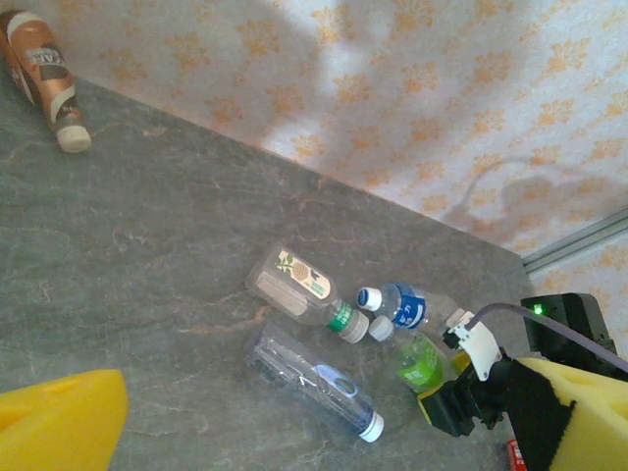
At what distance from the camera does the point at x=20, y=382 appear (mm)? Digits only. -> 328
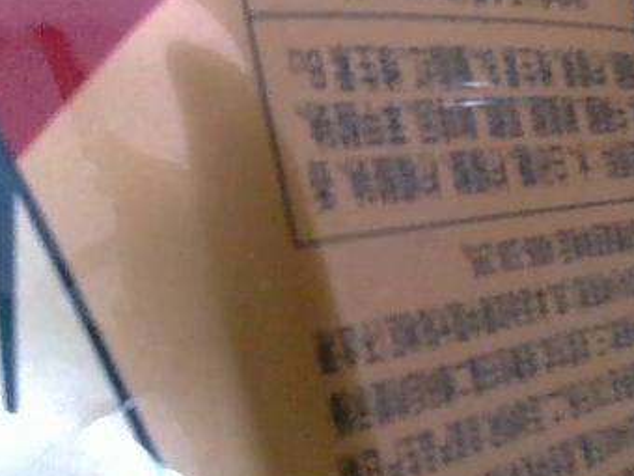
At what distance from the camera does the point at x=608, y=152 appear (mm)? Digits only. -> 53
